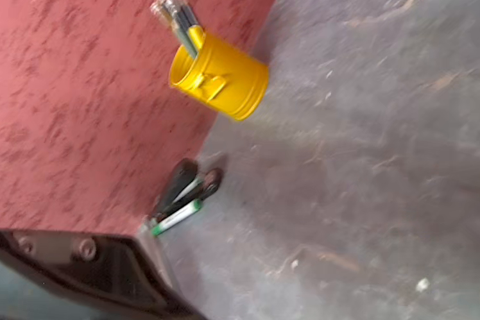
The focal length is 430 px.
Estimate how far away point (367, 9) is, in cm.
50.5
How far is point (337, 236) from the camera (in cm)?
40.6
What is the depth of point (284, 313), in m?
0.424
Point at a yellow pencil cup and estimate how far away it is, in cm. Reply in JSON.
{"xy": [222, 77], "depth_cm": 59.5}
